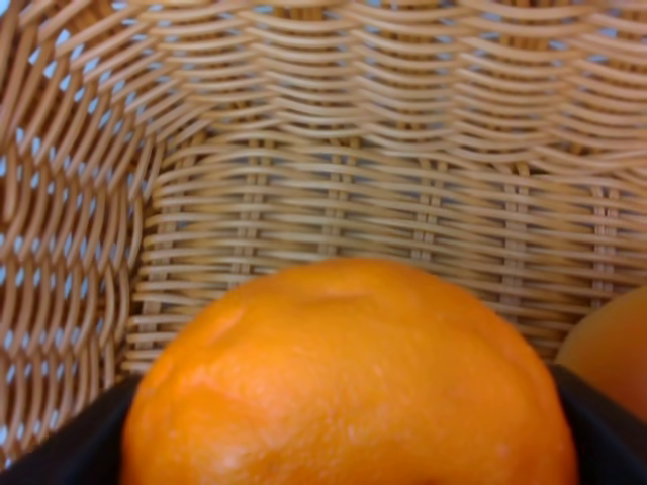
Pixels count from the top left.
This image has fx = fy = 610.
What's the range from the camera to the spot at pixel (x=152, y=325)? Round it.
Approximately 18 centimeters.

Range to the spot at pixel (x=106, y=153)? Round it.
Approximately 17 centimeters.

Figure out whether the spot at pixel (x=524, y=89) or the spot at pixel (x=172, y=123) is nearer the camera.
The spot at pixel (x=524, y=89).

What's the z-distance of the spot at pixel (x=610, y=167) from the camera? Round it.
Approximately 17 centimeters.

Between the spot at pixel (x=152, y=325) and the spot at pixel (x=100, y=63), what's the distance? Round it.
Approximately 7 centimeters.

